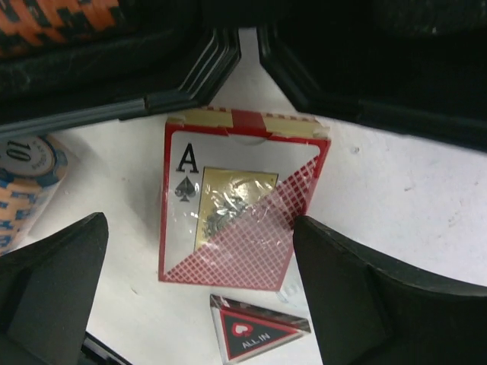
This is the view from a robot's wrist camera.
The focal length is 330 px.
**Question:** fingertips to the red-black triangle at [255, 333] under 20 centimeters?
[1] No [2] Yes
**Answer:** [2] Yes

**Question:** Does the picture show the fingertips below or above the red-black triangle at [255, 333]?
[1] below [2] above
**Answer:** [2] above

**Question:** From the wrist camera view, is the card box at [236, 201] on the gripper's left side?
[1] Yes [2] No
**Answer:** [2] No

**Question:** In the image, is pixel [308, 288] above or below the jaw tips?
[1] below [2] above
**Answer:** [1] below

